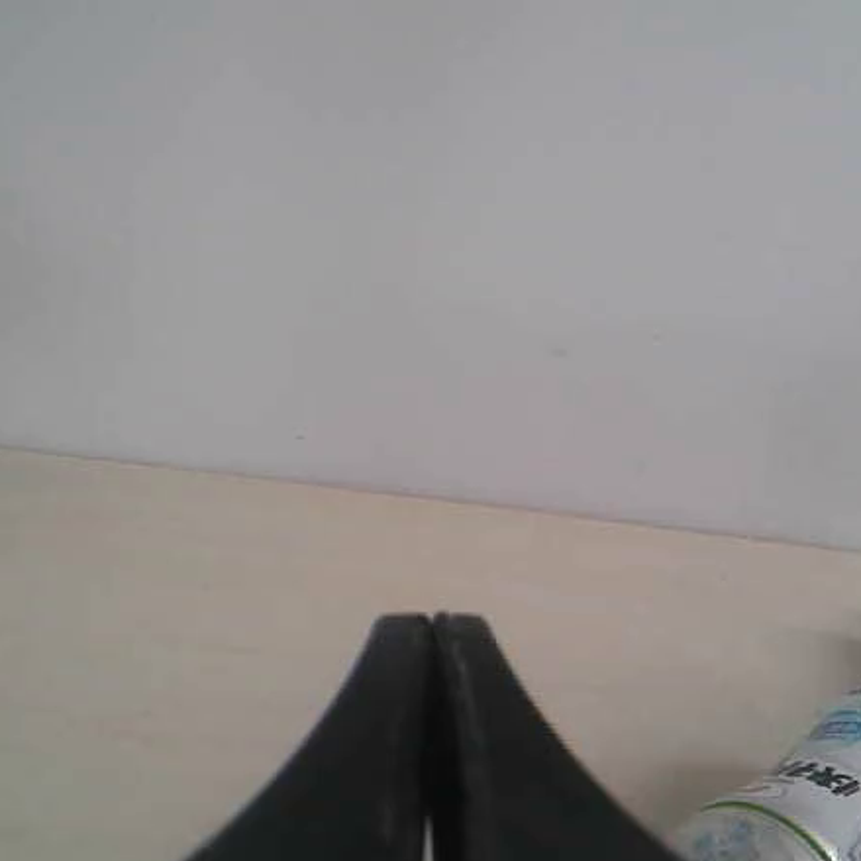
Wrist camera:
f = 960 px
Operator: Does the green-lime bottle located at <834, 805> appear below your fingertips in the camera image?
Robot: yes
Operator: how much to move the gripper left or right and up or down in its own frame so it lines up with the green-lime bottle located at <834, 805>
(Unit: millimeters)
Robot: right by 151 and down by 190
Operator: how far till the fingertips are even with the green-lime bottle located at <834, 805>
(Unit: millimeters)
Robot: 193
